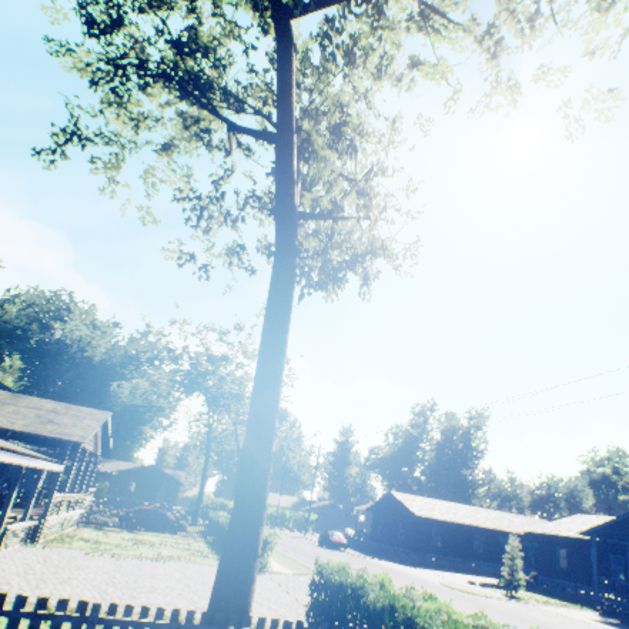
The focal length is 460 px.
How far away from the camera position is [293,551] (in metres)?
34.4

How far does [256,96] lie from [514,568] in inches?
1211

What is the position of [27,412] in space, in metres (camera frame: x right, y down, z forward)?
(-13.93, 4.95, 22.45)

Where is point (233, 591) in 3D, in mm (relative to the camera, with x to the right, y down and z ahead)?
(-1392, 4774, 7389)

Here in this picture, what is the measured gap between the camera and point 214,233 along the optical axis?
16.8 metres

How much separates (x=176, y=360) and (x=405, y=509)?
96.3 feet

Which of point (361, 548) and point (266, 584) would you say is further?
point (361, 548)

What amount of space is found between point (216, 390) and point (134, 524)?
2721 cm

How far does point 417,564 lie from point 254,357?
1048 inches

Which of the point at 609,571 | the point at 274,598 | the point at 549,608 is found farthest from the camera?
the point at 609,571

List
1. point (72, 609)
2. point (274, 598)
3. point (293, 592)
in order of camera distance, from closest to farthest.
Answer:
point (72, 609)
point (274, 598)
point (293, 592)

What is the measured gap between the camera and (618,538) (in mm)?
26433

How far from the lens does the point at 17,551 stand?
16.8m

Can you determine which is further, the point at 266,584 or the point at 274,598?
the point at 266,584

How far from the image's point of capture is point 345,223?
1396 centimetres

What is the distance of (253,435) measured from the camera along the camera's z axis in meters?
8.56

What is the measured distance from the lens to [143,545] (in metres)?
24.0

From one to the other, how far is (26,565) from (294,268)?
45.1 feet

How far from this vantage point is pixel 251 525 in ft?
26.0

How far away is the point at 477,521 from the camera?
147 feet

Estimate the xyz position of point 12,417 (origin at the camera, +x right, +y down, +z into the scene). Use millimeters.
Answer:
(-13921, 4885, 21277)

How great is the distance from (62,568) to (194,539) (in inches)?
707

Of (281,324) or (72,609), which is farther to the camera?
(72,609)
